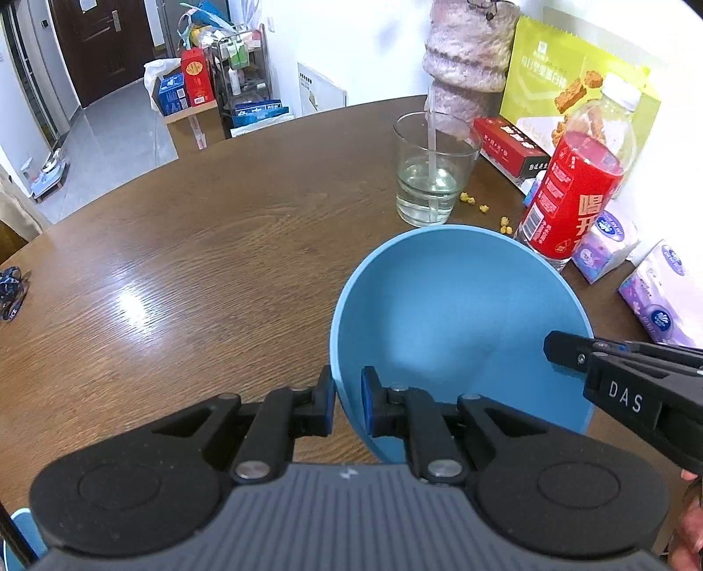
Determine the additional camera distance of the spot at (230,158) over the spot at (594,226).
Approx. 0.16 meters.
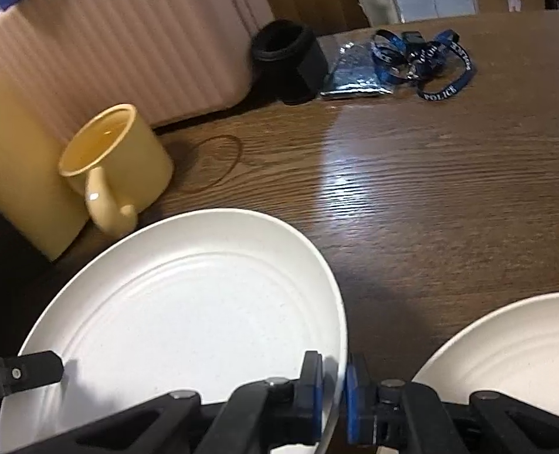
Determine the additional camera distance of the spot at (223,52) over the spot at (557,301).
Approx. 0.21 meters.
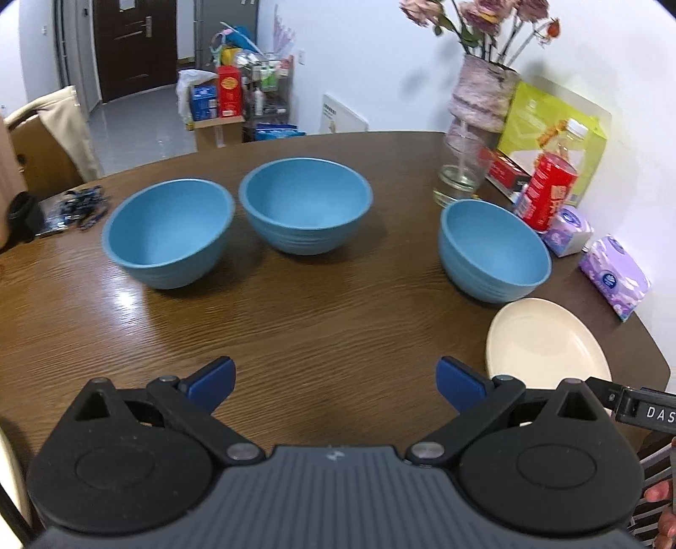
Determine the additional camera distance of the spot at (110,189) over the spot at (125,395).
Approx. 0.37 meters.
